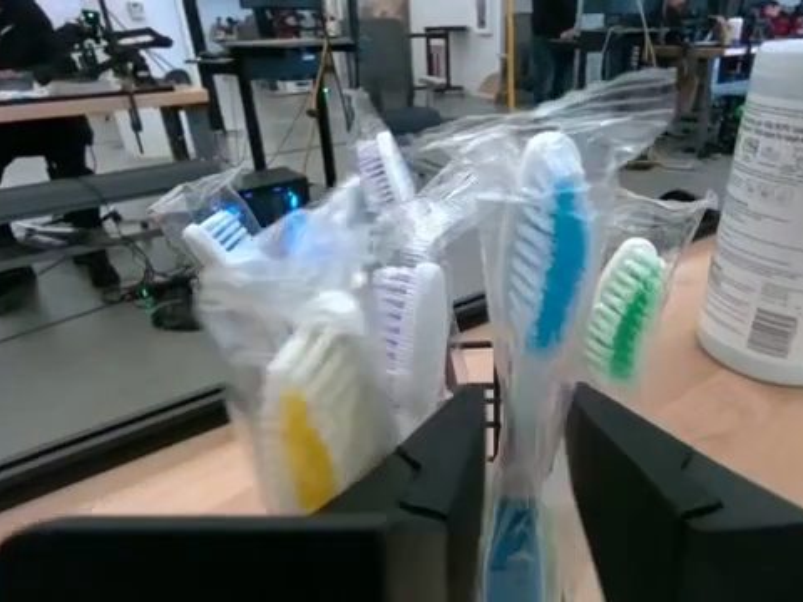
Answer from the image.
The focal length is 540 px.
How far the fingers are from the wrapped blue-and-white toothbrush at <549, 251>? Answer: 3.0 cm
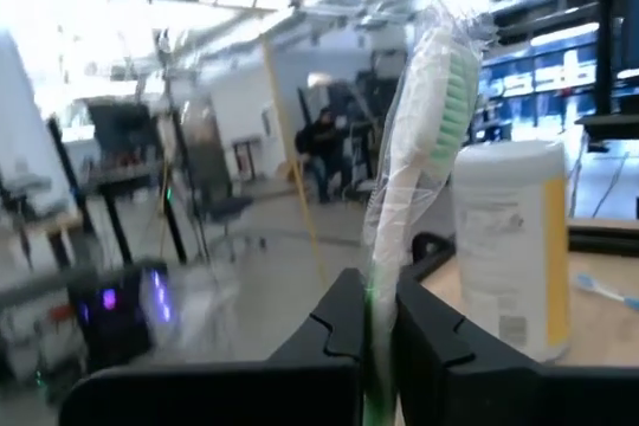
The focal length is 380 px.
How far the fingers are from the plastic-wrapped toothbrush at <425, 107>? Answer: 5.0 cm
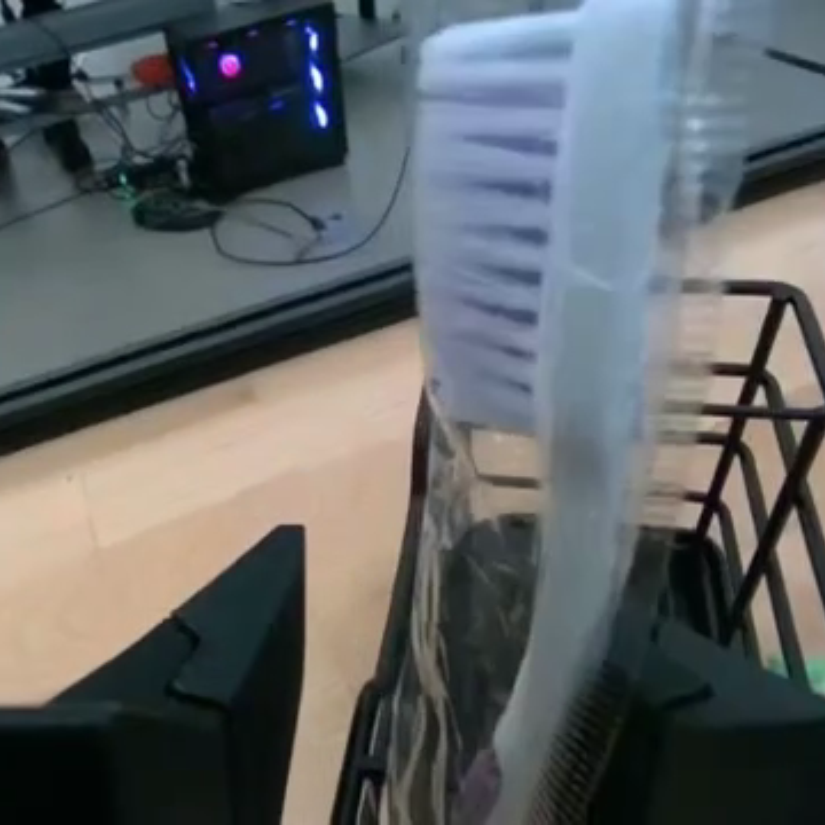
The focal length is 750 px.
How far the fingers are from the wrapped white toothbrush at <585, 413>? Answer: 5.8 cm
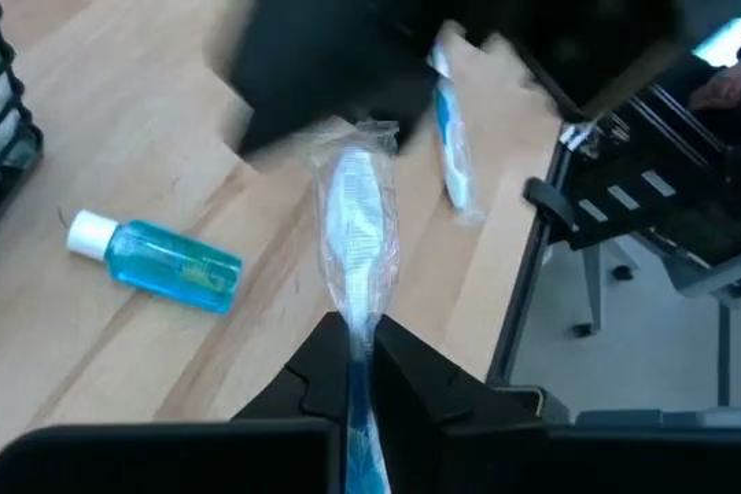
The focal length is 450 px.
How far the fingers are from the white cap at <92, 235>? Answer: 17.1 cm
